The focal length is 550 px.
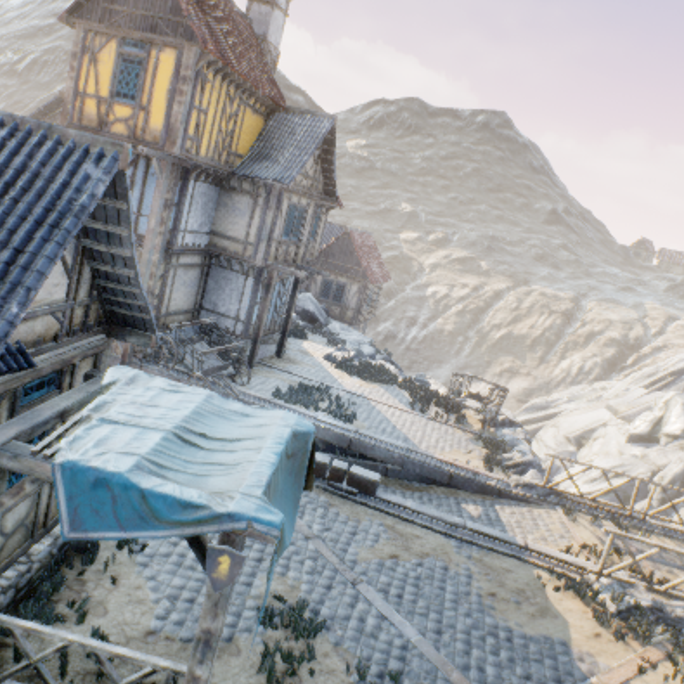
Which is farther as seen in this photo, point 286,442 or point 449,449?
point 449,449

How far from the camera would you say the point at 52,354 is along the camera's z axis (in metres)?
7.81

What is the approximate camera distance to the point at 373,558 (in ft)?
37.0

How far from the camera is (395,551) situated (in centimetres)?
1172

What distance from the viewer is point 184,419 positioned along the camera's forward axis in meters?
7.56

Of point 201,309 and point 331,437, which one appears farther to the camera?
point 201,309

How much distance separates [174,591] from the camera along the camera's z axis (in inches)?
352

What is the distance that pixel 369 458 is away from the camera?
1733 centimetres

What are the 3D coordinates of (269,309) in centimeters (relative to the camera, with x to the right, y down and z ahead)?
(-297, -138, 2252)

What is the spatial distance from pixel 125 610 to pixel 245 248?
14.1 m

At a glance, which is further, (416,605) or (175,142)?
(175,142)

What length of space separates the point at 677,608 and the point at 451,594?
5189mm

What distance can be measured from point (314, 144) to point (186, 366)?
30.4 ft

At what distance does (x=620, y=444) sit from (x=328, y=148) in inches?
1281

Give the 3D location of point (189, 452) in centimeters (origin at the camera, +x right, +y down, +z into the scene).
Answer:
(-189, 136, 693)

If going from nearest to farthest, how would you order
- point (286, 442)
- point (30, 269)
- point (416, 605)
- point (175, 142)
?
point (30, 269), point (286, 442), point (416, 605), point (175, 142)

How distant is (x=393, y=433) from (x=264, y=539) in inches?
509

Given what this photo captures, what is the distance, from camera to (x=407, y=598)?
1034 cm

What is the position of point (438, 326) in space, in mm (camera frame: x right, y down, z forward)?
(11237, -1930, 64418)

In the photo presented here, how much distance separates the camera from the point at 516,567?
488 inches

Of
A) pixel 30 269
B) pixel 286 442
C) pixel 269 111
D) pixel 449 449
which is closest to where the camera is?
pixel 30 269

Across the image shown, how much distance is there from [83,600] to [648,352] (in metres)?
63.7

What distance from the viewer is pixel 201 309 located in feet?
71.5
